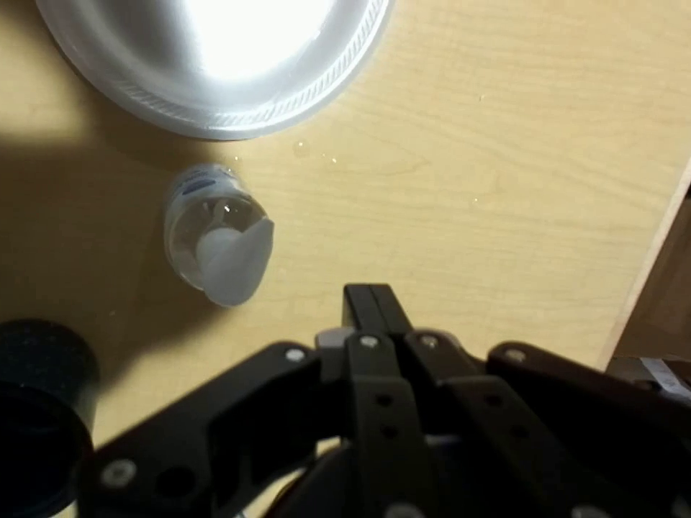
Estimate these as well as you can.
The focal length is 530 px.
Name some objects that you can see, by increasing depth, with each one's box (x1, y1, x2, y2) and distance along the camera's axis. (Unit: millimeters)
- clear plastic bottle: [164, 164, 274, 306], 246 mm
- white plate: [37, 0, 393, 140], 336 mm

